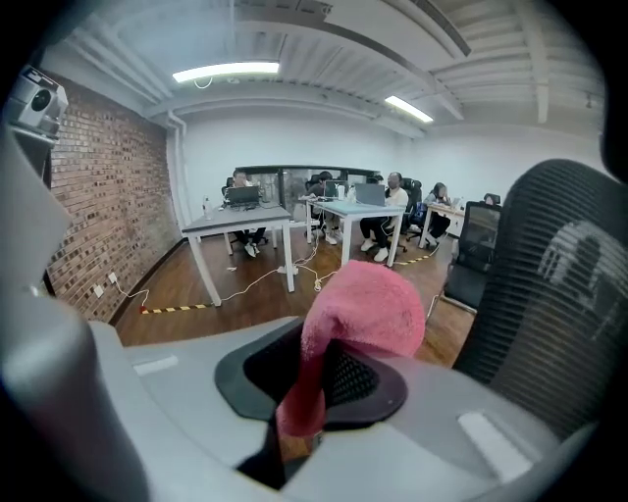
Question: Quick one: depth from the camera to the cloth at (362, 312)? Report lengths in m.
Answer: 0.08 meters

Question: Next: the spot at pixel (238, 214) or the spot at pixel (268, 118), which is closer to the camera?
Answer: The spot at pixel (238, 214)

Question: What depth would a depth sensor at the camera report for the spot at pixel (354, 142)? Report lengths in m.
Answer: 2.98 meters

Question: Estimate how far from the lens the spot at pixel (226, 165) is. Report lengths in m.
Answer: 2.37 meters

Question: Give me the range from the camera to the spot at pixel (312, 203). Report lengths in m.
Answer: 1.97 meters

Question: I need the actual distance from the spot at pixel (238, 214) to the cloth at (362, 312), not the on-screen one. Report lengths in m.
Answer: 1.32 meters

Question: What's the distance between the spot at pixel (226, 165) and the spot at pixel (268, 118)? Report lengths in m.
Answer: 1.22 meters

